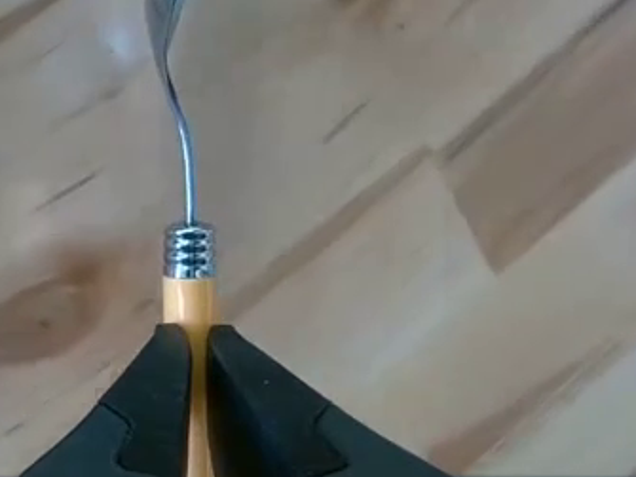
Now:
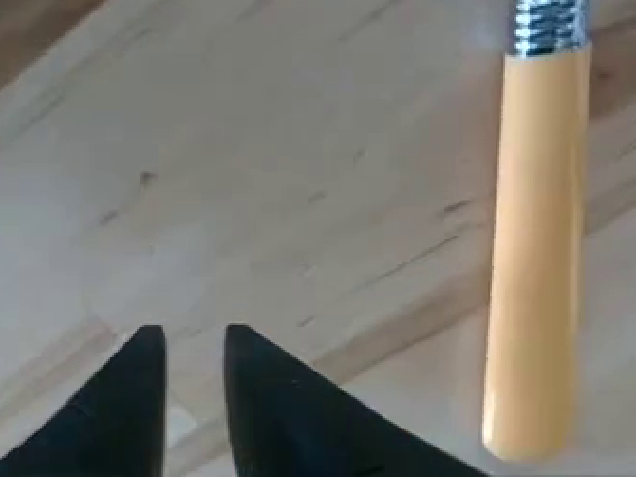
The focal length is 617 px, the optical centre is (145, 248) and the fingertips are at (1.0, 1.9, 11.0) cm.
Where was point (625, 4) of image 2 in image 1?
[43, 269]
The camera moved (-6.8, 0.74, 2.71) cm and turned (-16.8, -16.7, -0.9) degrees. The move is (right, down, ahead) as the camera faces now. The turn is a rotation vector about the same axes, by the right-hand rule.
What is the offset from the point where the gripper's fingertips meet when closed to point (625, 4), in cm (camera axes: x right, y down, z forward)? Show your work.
Same point in image 1: (43, 269)
Lens distortion: small
Corrected for the turn = (43, 269) rotated by (16.8, 16.7, 0.9) degrees = (226, 83)
Disparity in x = 226 - 625 = -399 px
Pixels from centre = 226 - 145 = 81 px
Depth = (focal length * move right - pixels from centre * move ahead) / disparity = (617 * (-6.8) - 81 * 2.71) / (-399) = (-4195.6 - 219.51) / (-399) = -4415.11 / (-399) = 11.1 cm
Right of the camera: about 8.8 cm
Down from the camera: about -4.4 cm
From the fingertips = (right, down, depth) - fingertips = (8.8, -4.4, 11.1) - (1.0, 1.9, 11.0) = (7.8, -6.3, 0.1) cm
Is that point where the fingertips would close? no
